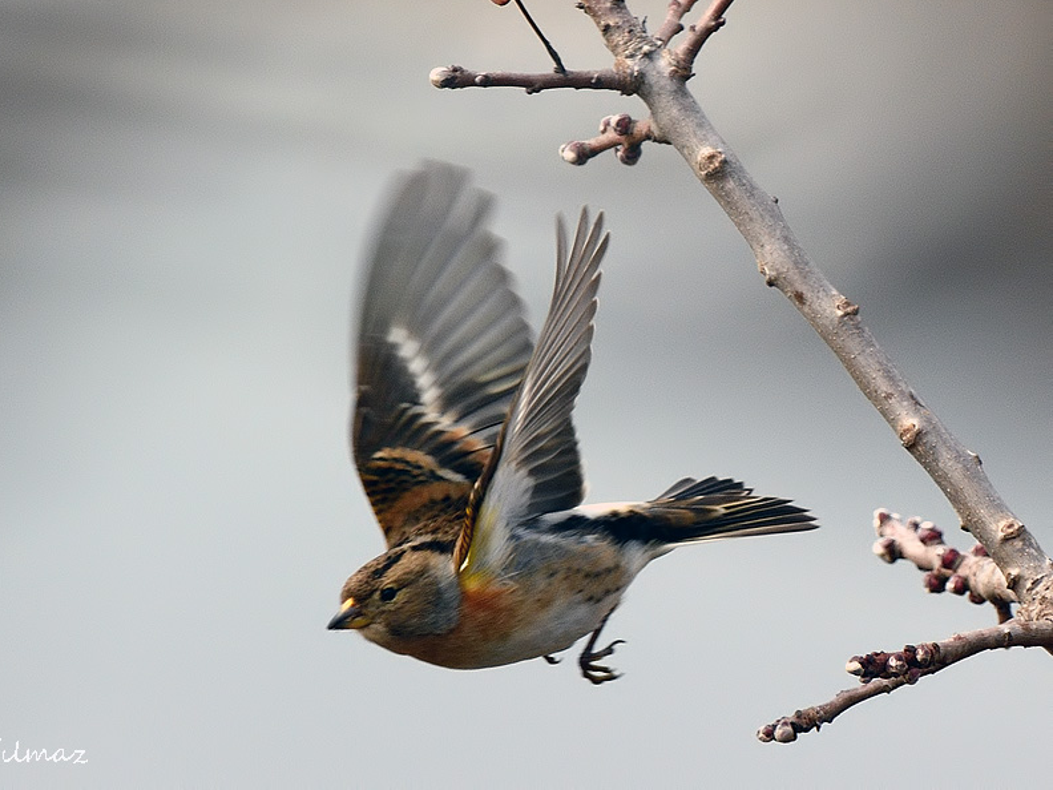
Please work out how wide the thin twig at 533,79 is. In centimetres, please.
0.5
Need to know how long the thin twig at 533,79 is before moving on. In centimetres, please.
5.2
